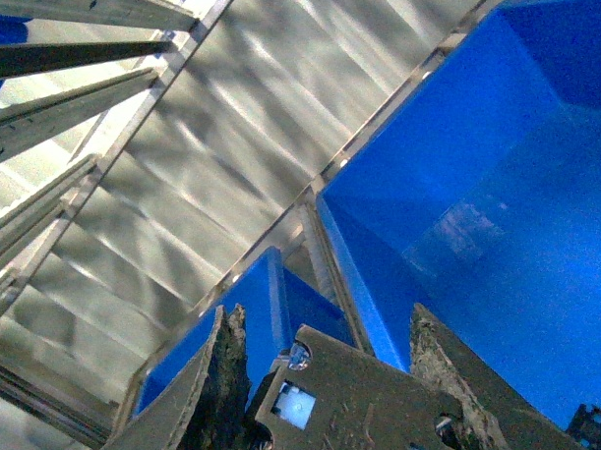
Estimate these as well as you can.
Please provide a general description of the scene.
The view is tilted and shows open blue containers beside a ridged, silvery metal surface. Black ribbed gripper fingers extend into view from the bottom edge, and a small dark object is partly visible at the lower right.
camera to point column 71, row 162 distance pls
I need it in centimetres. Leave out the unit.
90.1
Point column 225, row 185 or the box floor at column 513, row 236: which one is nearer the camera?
box floor at column 513, row 236
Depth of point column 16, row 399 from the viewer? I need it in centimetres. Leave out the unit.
97.7
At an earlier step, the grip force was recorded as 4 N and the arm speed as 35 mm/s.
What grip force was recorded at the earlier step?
The recorded grip force was 4 N.
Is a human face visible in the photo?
No, there is no human face visible in the photo.
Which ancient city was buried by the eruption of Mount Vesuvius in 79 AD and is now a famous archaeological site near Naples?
The city was Pompeii, although nearby Herculaneum was also buried.
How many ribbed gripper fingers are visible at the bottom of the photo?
Two fingers.
